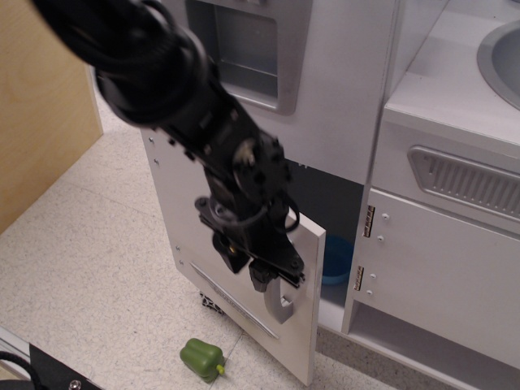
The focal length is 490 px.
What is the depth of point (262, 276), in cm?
36.8
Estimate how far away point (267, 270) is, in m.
0.366
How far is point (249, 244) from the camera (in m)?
0.347
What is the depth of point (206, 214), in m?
0.379
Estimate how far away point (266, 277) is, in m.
0.370
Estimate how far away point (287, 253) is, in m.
0.354
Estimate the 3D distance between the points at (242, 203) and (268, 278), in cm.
9.3
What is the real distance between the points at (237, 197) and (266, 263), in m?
0.088
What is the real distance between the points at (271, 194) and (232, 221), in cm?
3.2
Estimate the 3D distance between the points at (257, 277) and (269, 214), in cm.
5.8
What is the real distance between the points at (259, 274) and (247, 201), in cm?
8.1
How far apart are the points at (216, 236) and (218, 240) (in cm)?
0.5
